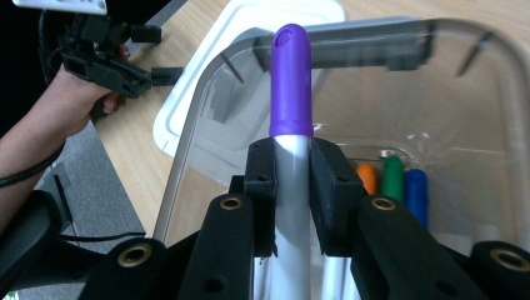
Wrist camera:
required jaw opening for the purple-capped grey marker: 1.6 cm.
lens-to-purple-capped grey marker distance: 10.8 cm.
